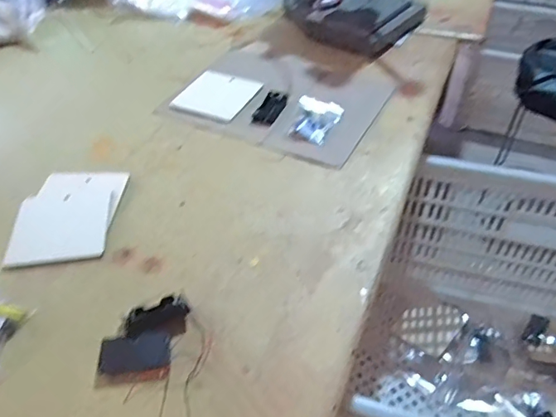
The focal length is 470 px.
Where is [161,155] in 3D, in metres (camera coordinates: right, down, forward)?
(-0.147, -0.066, 0.592)

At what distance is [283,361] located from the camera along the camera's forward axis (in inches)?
15.30

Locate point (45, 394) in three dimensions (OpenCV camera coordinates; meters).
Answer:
(-0.189, 0.151, 0.371)

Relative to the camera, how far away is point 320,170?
22.29 inches

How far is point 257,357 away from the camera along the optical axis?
1.283 feet

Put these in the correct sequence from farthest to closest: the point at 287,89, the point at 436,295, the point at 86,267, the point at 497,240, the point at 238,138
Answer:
the point at 436,295
the point at 497,240
the point at 287,89
the point at 238,138
the point at 86,267

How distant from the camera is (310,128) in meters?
0.613

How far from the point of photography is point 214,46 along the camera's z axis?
0.807m

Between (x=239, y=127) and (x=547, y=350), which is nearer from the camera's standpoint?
(x=239, y=127)

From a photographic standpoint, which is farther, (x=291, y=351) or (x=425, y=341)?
(x=425, y=341)

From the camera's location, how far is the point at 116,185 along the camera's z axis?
54.9 cm

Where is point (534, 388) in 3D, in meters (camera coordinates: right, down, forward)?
(0.413, 0.290, 0.758)

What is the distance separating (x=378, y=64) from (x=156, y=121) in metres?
0.346

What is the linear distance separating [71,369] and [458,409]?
62.6cm

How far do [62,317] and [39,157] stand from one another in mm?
277

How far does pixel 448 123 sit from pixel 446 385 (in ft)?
4.515

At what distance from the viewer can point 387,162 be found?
56.7cm

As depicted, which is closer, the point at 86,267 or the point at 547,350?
the point at 86,267

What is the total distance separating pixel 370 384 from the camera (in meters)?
0.791

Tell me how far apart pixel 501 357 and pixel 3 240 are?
2.521ft

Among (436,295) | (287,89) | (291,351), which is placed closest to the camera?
(291,351)

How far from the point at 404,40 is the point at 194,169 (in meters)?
0.439

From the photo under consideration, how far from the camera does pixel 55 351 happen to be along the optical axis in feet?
1.301
